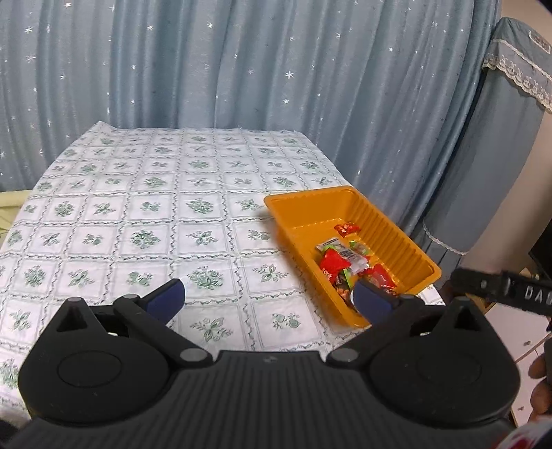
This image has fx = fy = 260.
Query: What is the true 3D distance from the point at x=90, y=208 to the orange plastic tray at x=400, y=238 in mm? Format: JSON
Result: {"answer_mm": 605}
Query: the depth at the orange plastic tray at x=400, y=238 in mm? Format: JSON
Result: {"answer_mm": 425}
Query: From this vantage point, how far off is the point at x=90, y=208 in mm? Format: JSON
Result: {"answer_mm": 435}
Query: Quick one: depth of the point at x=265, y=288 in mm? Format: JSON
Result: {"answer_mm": 376}
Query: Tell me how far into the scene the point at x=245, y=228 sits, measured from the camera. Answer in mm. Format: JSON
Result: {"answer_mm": 476}
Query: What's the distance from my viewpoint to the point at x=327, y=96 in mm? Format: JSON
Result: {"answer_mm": 963}
